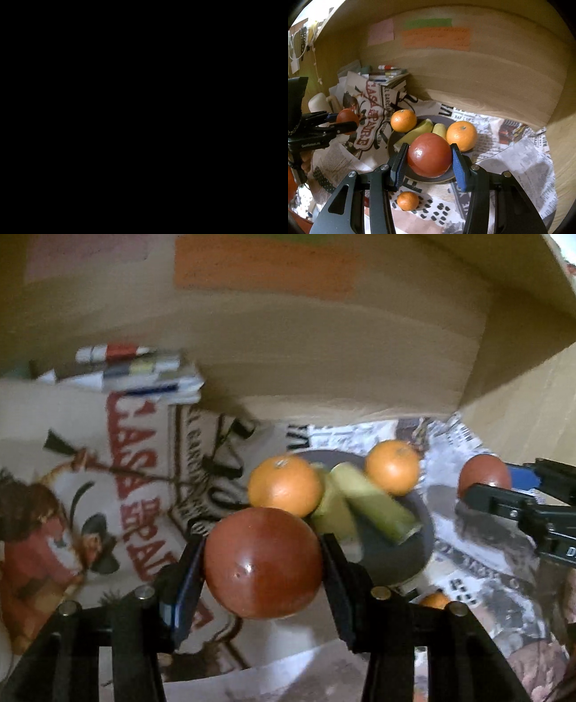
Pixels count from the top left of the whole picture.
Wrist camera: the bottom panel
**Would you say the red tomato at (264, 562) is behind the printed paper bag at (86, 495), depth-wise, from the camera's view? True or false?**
false

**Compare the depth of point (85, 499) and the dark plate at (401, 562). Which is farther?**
the dark plate at (401, 562)

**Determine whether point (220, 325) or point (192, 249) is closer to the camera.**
point (192, 249)

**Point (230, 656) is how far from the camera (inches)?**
approx. 6 in

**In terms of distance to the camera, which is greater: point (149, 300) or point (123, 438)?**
point (149, 300)

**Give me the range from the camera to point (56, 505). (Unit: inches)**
approx. 6 in

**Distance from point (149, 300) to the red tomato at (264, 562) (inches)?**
approx. 11 in

